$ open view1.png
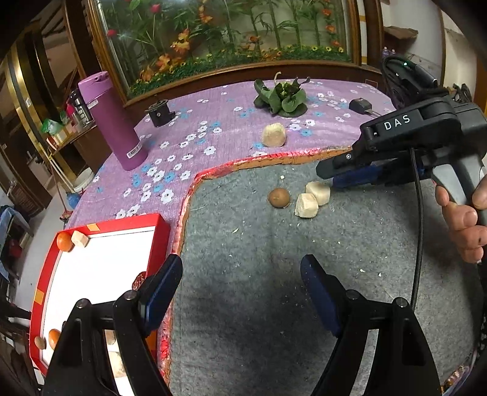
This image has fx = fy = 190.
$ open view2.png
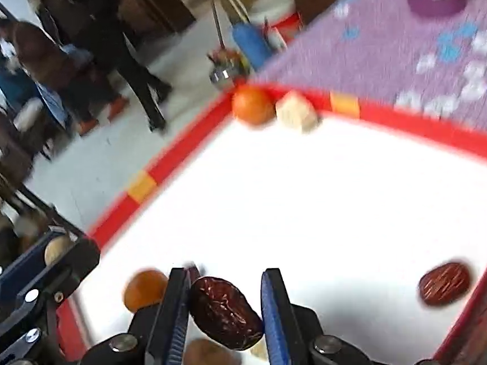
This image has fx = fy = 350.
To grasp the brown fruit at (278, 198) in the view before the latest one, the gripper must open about 2.3 cm.
